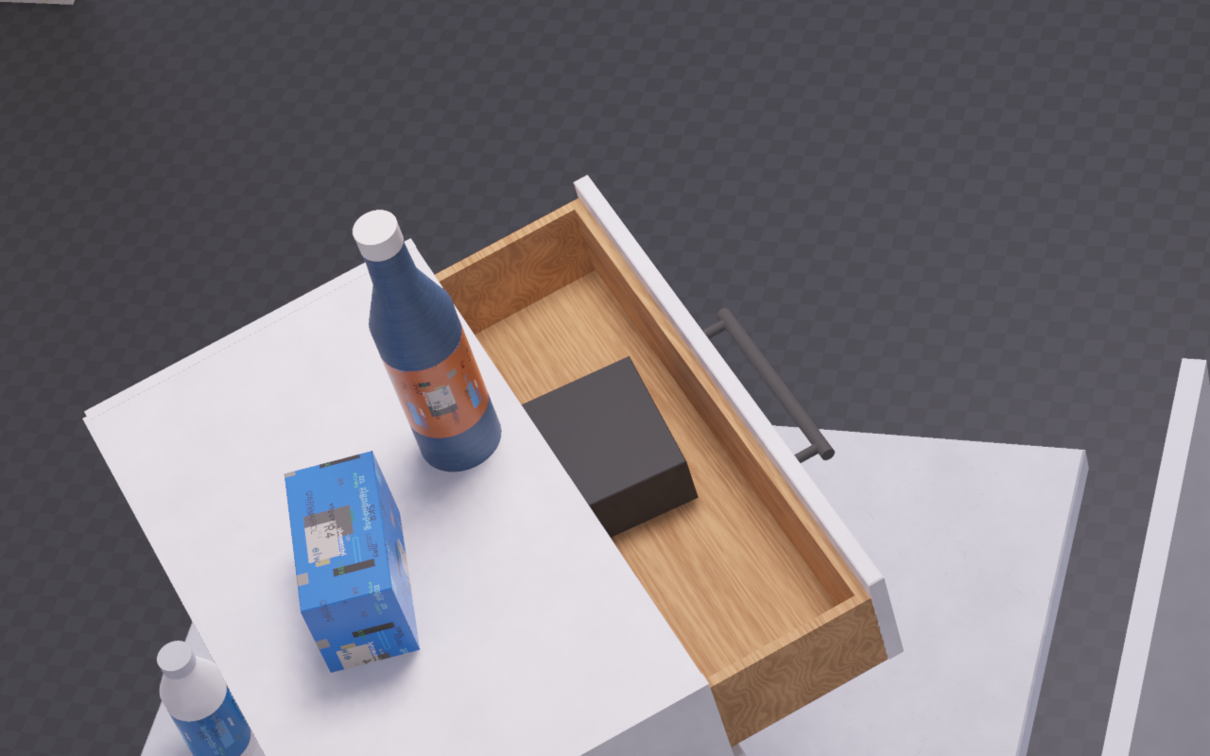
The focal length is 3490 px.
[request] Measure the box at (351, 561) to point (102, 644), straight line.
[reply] About 191 cm.
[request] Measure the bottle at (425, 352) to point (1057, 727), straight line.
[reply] About 164 cm.
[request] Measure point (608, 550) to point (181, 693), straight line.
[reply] About 65 cm.
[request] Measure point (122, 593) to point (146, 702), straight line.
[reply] About 17 cm.
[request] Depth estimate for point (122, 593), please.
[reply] About 423 cm.
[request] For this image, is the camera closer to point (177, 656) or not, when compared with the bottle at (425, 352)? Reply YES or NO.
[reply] NO.
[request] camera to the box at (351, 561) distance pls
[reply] About 234 cm.
